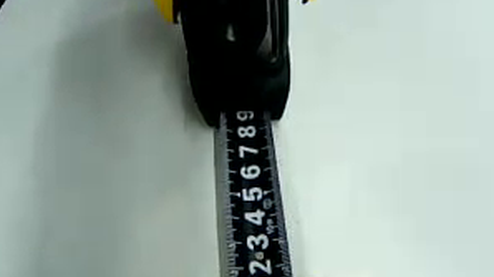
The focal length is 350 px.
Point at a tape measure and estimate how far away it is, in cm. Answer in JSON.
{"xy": [257, 261], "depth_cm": 12.0}
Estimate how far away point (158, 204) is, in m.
0.150
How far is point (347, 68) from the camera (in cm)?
19.2
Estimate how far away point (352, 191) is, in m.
0.150
